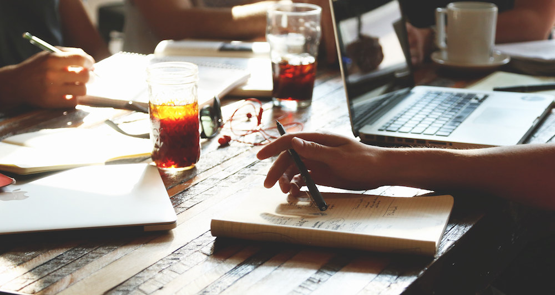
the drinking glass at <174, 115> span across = 5.6 cm.
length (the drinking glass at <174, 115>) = 12.7 cm.
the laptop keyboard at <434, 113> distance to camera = 114.8 cm.
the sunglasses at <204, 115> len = 15.2 cm.
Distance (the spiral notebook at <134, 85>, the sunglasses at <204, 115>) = 21.5 cm.
